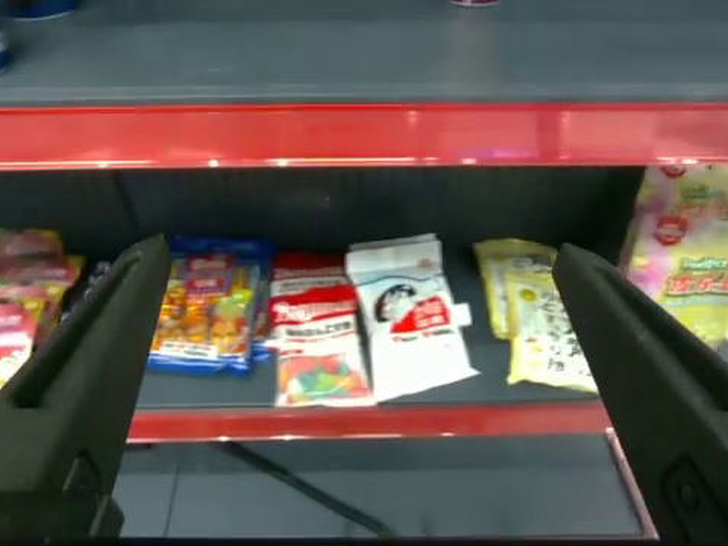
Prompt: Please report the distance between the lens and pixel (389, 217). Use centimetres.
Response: 78.2 cm

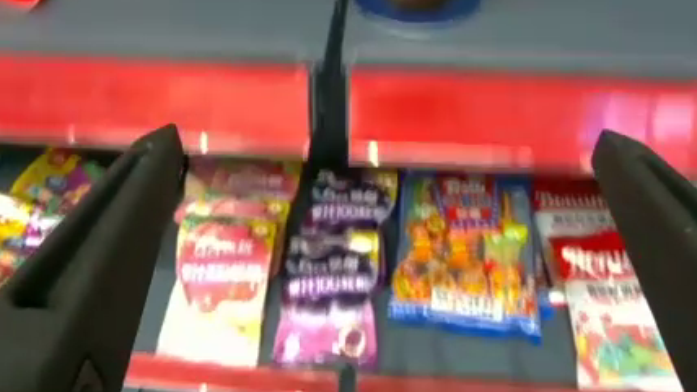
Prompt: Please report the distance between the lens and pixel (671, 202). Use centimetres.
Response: 10.0 cm

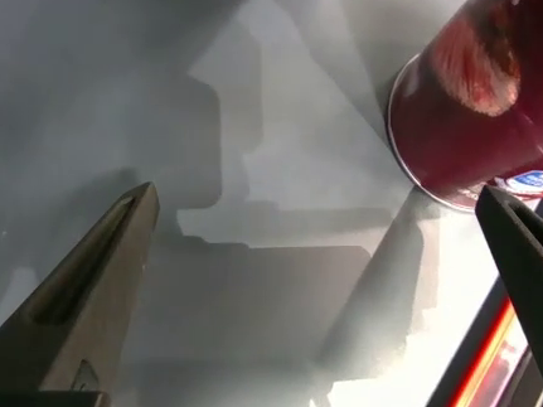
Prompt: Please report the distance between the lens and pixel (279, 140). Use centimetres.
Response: 14.9 cm

